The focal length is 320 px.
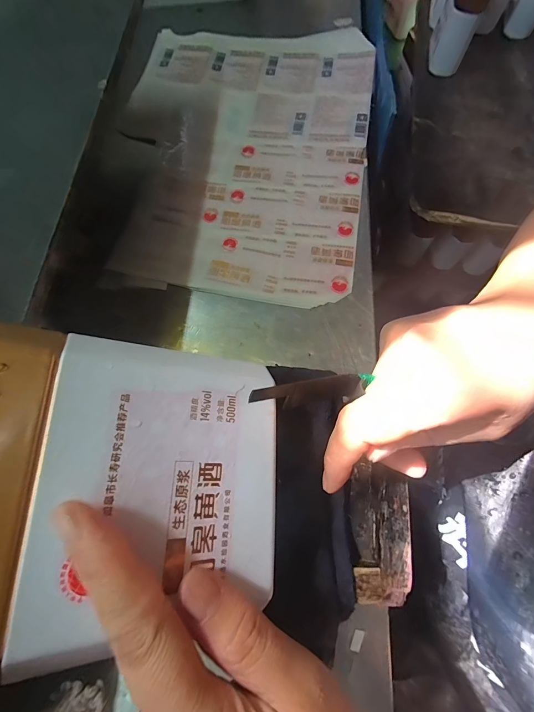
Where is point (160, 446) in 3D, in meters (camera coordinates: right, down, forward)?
(-0.041, 0.035, 0.124)

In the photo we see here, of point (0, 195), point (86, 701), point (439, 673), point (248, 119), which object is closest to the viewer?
point (86, 701)

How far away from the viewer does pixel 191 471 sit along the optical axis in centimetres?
12.8

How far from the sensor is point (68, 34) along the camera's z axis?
278 mm

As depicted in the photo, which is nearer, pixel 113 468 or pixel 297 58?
pixel 113 468

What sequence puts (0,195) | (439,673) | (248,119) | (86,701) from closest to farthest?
(86,701) → (0,195) → (439,673) → (248,119)

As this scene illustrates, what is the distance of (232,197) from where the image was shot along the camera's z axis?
1.199 ft

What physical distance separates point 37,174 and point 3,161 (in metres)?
0.034

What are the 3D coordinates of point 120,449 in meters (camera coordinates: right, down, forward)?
(-0.053, 0.034, 0.117)

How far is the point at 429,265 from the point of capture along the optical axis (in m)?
0.682

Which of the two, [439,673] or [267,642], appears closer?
[267,642]

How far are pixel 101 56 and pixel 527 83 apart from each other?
752mm

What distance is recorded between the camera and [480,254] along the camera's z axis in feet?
2.104

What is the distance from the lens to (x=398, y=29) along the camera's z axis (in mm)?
904

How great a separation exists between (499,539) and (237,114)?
1.600ft

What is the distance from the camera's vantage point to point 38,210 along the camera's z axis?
0.224 metres

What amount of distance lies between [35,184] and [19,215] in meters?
0.028

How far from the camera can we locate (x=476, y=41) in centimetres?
62.3

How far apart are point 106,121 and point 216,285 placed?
0.280 m

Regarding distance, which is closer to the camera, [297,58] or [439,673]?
[439,673]

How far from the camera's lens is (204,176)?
14.76 inches

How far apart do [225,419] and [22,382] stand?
0.241 ft

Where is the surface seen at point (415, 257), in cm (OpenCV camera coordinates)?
(31.1, -20.7, 67.4)
